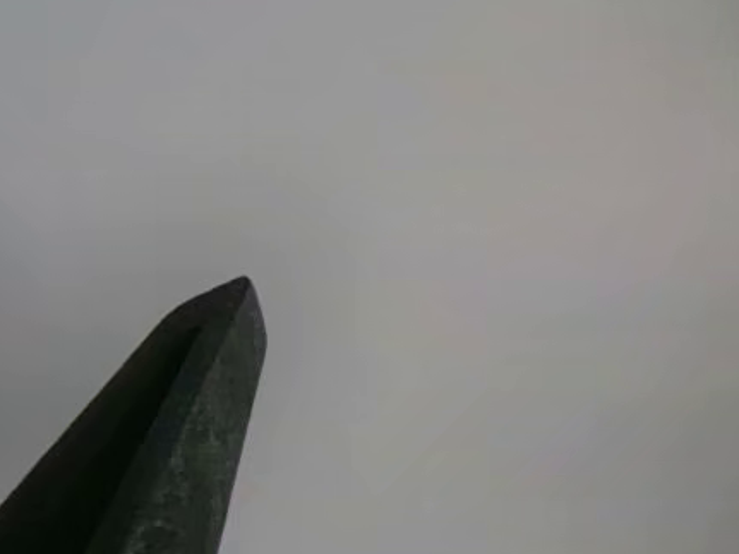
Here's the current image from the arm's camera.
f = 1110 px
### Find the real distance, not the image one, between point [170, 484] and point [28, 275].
24.9 cm

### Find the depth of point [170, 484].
9.9 cm

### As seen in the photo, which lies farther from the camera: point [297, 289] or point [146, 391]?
point [297, 289]

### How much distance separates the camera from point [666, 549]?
30.7 cm

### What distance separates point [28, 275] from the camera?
33.6 cm

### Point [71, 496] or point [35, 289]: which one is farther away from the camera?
point [35, 289]

